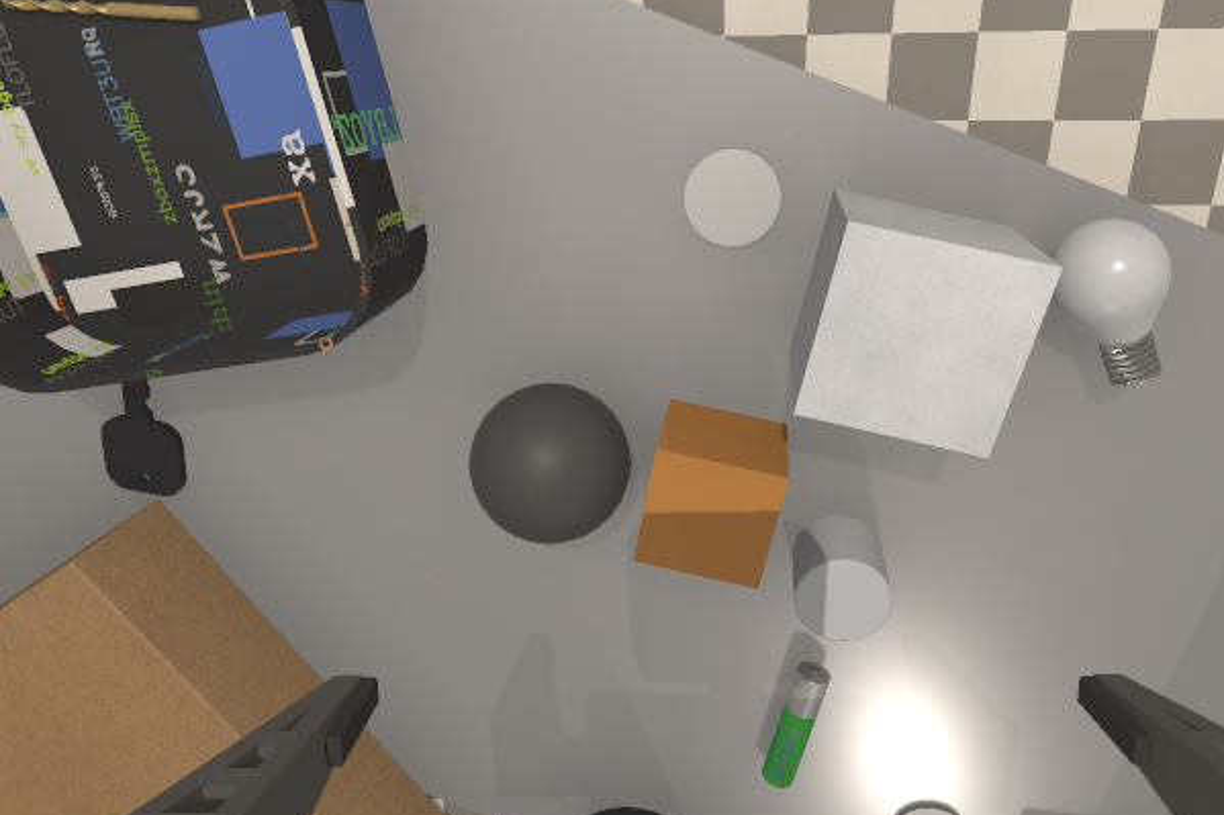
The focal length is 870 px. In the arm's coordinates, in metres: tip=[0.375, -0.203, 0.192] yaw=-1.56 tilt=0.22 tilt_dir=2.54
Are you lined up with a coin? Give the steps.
Coin: at (732, 197)
Where the gripper would land: (748, 385)
Gap right in the picture ≈ -0.005 m
Gap up in the picture ≈ 0.051 m
Picture right, in the arm's axes = (cos(yaw), sin(yaw)) = (cos(-1.56), sin(-1.56)) = (0.011, -1.000)
Picture up, in the arm's axes = (-sin(yaw), cos(yaw)) = (1.000, 0.011)
Move = gap right × picture right + gap up × picture up = -0.005 × (0.011, -1.000) + 0.051 × (1.000, 0.011) = (0.051, 0.006) m
Target = tip + move = (0.375, -0.203) + (0.051, 0.006) = (0.426, -0.197) m
Length of the move = √(0.051² + 0.006²) = 0.051 m
Lined up (within 0.02 m)? 0.051 ≥ 0.02, so no
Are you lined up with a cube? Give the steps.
Cube: at (916, 323)
Where the gripper would land: (748, 385)
Gap right in the picture ≈ 0.035 m
Gap up in the picture ≈ 0.032 m
Picture right, in the arm's axes = (cos(yaw), sin(yaw)) = (cos(-1.56), sin(-1.56)) = (0.011, -1.000)
Picture up, in the arm's axes = (-sin(yaw), cos(yaw)) = (1.000, 0.011)
Move = gap right × picture right + gap up × picture up = 0.035 × (0.011, -1.000) + 0.032 × (1.000, 0.011) = (0.032, -0.035) m
Target = tip + move = (0.375, -0.203) + (0.032, -0.035) = (0.407, -0.238) m
Length of the move = √(0.032² + (-0.035)²) = 0.047 m
Lined up (within 0.02 m)? 0.047 ≥ 0.02, so no
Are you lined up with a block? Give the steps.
Block: at (714, 493)
Where the gripper would land: (748, 385)
Gap right in the picture ≈ -0.007 m
Gap up in the picture ≈ -0.017 m
Picture right, in the arm's axes = (cos(yaw), sin(yaw)) = (cos(-1.56), sin(-1.56)) = (0.011, -1.000)
Picture up, in the arm's axes = (-sin(yaw), cos(yaw)) = (1.000, 0.011)
Move = gap right × picture right + gap up × picture up = -0.007 × (0.011, -1.000) + (-0.017) × (1.000, 0.011) = (-0.017, 0.007) m
Target = tip + move = (0.375, -0.203) + (-0.017, 0.007) = (0.358, -0.196) m
Length of the move = √((-0.017)² + 0.007²) = 0.018 m
Lined up (within 0.02 m)? 0.018 < 0.02, so yes
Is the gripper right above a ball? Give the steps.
Ball: at (550, 462)
Where the gripper would land: (748, 385)
Gap right in the picture ≈ -0.046 m
Gap up in the picture ≈ -0.008 m
Picture right, in the arm's axes = (cos(yaw), sin(yaw)) = (cos(-1.56), sin(-1.56)) = (0.011, -1.000)
Picture up, in the arm's axes = (-sin(yaw), cos(yaw)) = (1.000, 0.011)
Move = gap right × picture right + gap up × picture up = -0.046 × (0.011, -1.000) + (-0.008) × (1.000, 0.011) = (-0.009, 0.046) m
Target = tip + move = (0.375, -0.203) + (-0.009, 0.046) = (0.366, -0.157) m
Length of the move = √((-0.009)² + 0.046²) = 0.047 m
Lined up (within 0.02 m)? 0.047 ≥ 0.02, so no
